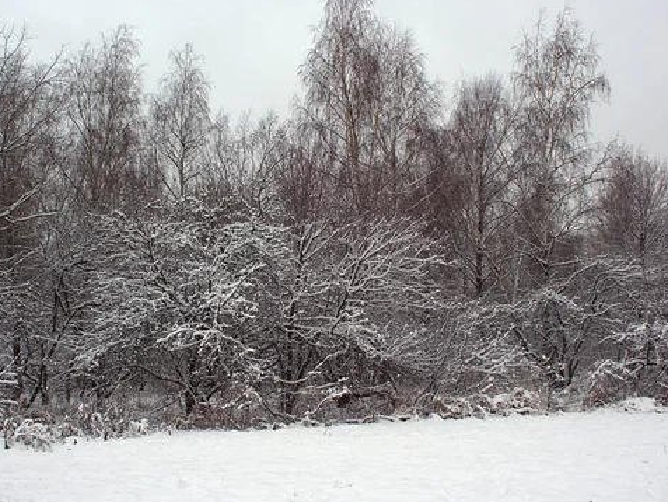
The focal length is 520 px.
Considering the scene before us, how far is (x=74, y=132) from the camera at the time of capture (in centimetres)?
1686

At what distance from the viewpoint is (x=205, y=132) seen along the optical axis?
18778 millimetres

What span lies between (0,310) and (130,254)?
3847 millimetres

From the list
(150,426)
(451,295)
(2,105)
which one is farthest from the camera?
(451,295)

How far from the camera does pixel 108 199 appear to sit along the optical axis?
13317 mm

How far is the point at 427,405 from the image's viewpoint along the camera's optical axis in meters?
10.7

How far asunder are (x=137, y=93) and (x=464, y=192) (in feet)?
37.9

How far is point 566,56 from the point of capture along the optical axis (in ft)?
48.9

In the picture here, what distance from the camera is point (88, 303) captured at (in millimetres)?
11046

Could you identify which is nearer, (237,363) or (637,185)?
(237,363)

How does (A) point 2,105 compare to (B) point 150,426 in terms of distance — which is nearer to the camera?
(B) point 150,426

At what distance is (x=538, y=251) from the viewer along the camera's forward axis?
1513cm

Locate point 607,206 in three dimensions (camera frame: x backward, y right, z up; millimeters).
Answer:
(-17952, 9041, 1473)

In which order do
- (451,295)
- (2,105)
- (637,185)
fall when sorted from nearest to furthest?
(2,105) → (451,295) → (637,185)

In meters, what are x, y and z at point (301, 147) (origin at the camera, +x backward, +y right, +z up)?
(-13.38, -0.84, 2.65)

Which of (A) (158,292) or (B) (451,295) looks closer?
(A) (158,292)

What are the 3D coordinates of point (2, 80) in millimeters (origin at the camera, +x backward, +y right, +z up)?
(-10354, -6876, 3525)

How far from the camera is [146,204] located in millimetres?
10930

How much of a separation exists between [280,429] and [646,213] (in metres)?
16.3

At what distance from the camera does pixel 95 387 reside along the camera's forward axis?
10406 mm

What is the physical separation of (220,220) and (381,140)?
6228 mm

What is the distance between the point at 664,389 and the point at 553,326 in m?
2.87

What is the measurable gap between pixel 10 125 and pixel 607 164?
1544 centimetres
